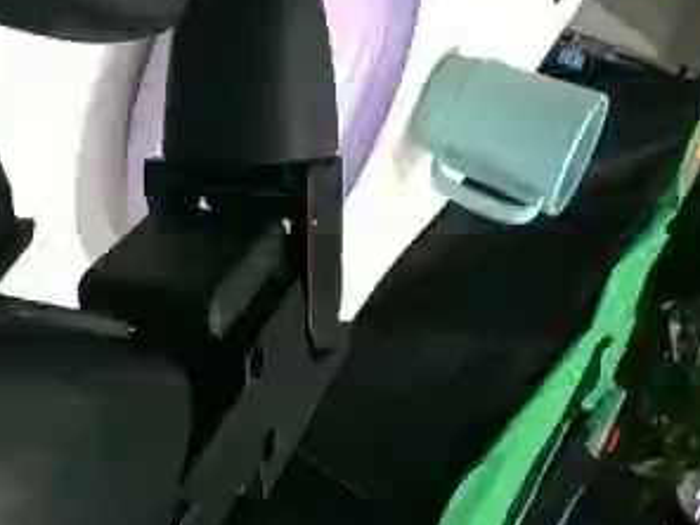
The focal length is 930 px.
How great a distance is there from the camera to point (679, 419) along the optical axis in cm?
440.0

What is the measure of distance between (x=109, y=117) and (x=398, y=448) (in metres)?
0.72

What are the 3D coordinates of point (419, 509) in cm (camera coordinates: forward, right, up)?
(93.3, 6.2, -23.4)

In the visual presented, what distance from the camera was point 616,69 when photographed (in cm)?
127.2

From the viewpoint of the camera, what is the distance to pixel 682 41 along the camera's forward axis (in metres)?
2.40

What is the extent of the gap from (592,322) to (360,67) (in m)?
0.72

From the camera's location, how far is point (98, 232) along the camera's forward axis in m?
0.32

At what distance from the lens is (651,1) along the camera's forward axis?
7.794 ft

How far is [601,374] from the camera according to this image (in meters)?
1.43

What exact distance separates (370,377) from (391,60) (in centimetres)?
61.4

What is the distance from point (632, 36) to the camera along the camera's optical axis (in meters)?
2.45

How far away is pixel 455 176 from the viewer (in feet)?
1.93

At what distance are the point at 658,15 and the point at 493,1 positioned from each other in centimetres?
193.3

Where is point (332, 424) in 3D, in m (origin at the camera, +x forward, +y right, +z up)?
(0.981, -0.022, -0.164)

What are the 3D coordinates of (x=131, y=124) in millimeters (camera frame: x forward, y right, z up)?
(296, -72, 45)

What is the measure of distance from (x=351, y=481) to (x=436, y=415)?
4.45 inches

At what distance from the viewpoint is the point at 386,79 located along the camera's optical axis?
44.2 centimetres
